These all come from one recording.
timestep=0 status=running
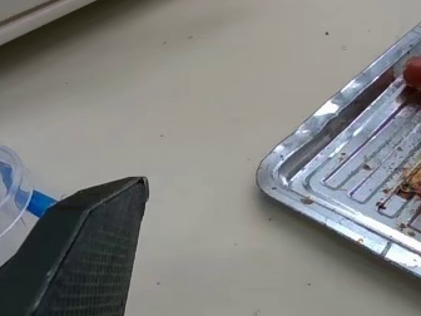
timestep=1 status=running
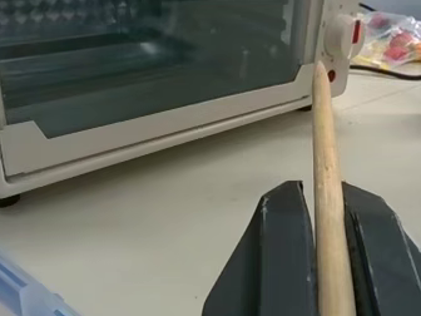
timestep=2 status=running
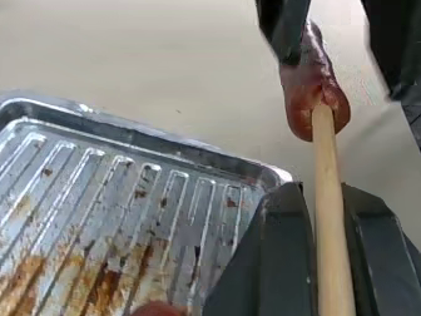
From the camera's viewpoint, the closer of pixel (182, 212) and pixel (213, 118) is pixel (182, 212).
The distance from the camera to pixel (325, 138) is 0.109m.
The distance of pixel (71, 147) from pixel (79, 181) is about 0.025m.
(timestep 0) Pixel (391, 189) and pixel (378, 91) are 0.065m apart.
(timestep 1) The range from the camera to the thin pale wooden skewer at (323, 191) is 0.085m.
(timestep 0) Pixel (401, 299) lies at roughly 0.151m from the camera.
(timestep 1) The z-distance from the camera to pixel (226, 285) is 0.070m.
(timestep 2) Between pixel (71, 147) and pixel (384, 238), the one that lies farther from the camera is pixel (71, 147).
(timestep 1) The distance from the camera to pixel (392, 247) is 0.069m.
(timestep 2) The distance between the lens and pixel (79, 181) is 0.216m.
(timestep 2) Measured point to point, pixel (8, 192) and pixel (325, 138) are 0.141m apart.
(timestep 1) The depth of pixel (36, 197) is 0.340m.
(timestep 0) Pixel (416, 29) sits 0.261m from the camera.
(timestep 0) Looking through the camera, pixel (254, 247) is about 0.175m away.
